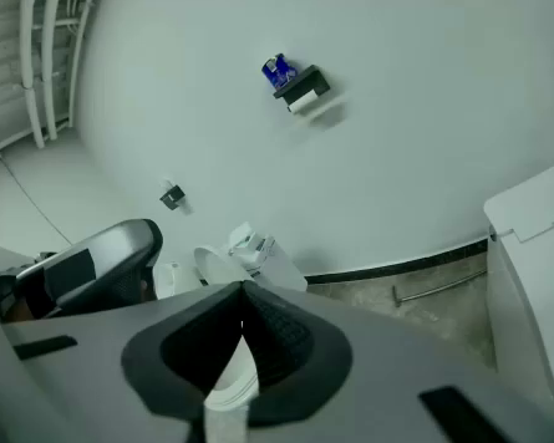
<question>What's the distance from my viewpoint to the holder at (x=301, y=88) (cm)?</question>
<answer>60 cm</answer>
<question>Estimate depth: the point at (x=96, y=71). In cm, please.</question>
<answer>73 cm</answer>
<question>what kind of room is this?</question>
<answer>a bathroom</answer>
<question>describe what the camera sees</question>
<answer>A tilted view past a dark gripper of a bathroom with pale walls, a black toilet paper holder with a blue item on its shelf, white fixtures below, and pipes along the ceiling at upper left.</answer>
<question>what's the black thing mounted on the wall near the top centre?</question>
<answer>toilet paper holder with a shelf</answer>
